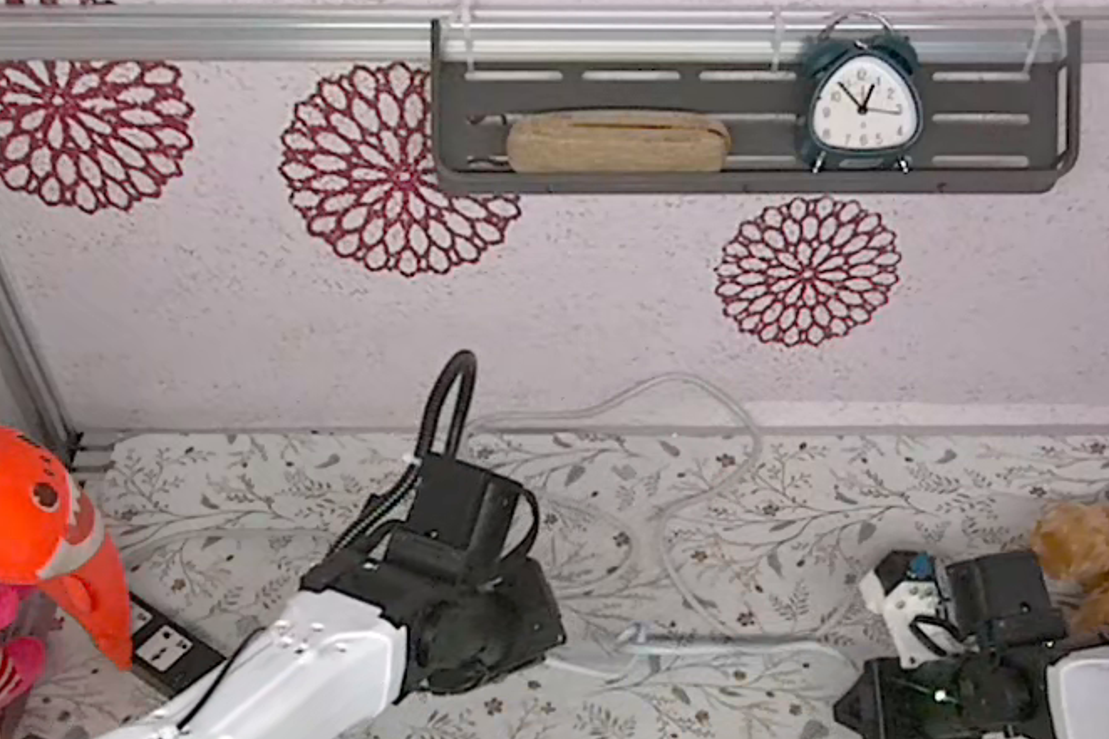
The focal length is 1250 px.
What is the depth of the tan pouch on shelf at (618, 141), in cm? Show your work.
Real size: about 16.4 cm
Endpoints: (505, 141), (731, 141)
Size in pixels = 731 - 505 = 226 px
Depth = focal length * real size / size in pixels = 1250 * 16.4 / 226 = 90.7 cm
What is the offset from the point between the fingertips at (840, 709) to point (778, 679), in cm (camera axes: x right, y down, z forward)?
-4.3, -1.9, 5.1
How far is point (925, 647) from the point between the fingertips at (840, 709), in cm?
11.3
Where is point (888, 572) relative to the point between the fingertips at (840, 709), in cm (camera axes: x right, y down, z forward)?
2.5, -11.2, -6.0
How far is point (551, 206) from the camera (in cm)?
109.5
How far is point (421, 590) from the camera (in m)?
0.67
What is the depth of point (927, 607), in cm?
93.0
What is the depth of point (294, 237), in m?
1.11
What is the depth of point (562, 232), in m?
1.11
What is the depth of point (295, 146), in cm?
103.7
